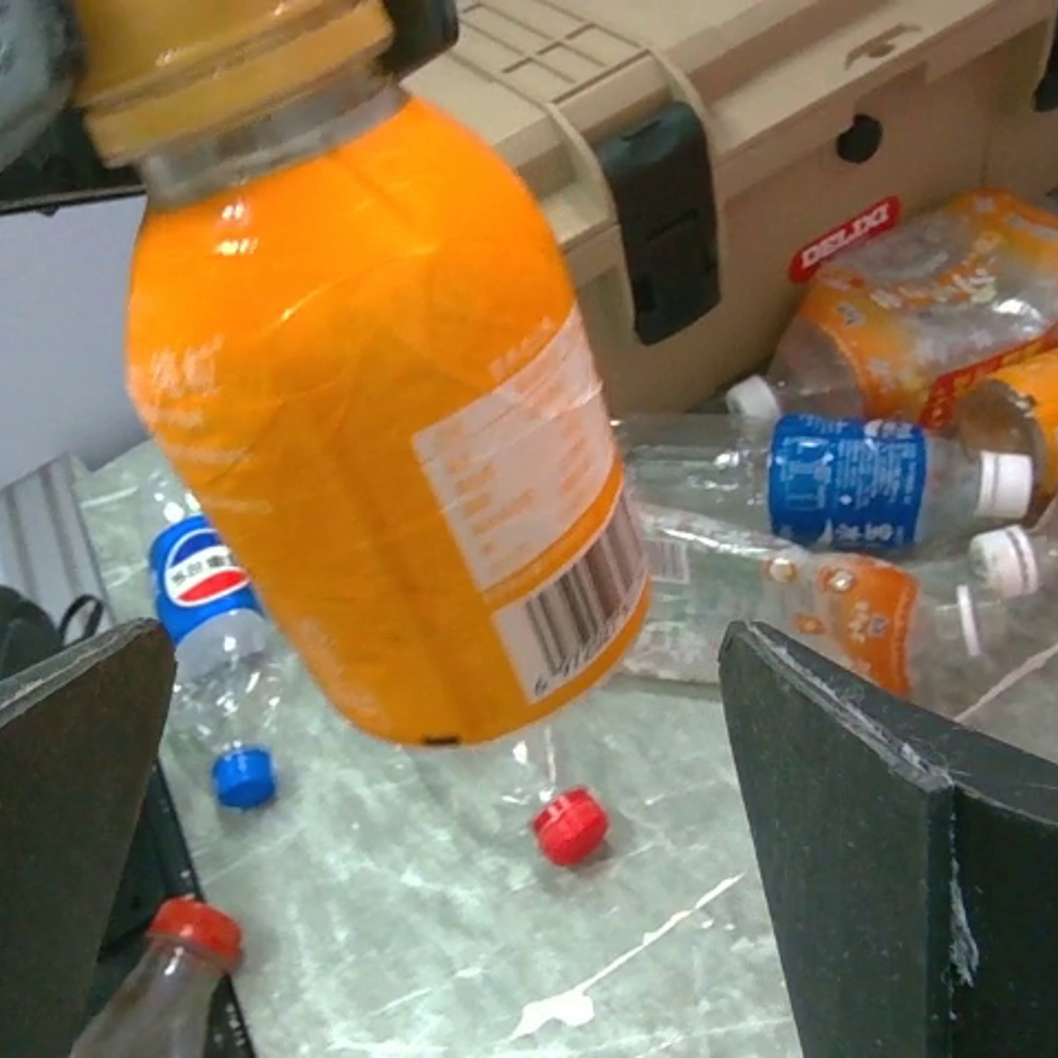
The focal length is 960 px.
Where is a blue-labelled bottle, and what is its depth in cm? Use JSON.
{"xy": [838, 483], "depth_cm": 44.8}
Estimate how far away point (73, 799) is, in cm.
11.5
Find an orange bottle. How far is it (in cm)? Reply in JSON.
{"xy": [364, 386], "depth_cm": 11.4}
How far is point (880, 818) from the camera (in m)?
0.092
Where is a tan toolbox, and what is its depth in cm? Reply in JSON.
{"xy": [728, 133], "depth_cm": 42.9}
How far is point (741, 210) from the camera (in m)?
0.477
